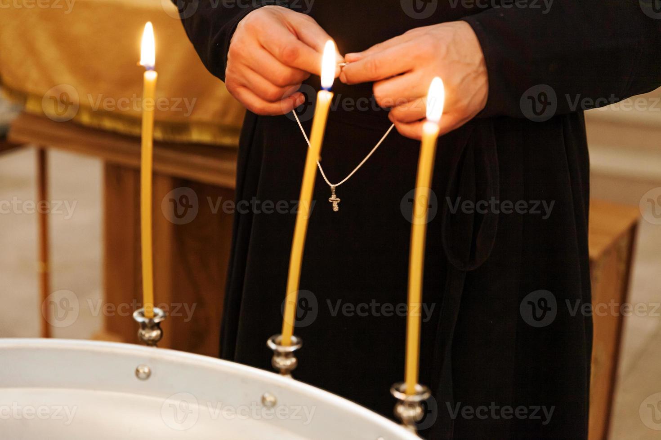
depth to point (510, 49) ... 937 mm
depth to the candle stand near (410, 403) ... 683 mm
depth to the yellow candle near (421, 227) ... 654 mm
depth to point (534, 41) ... 942 mm
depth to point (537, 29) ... 946 mm
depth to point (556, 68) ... 956 mm
